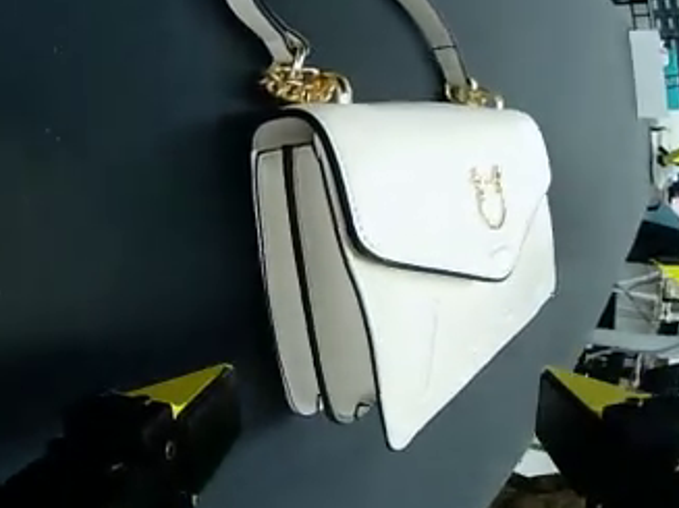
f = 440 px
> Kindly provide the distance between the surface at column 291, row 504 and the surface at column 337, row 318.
121 millimetres
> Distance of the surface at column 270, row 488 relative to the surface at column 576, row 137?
561 millimetres
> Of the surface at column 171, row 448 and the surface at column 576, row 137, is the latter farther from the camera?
Yep
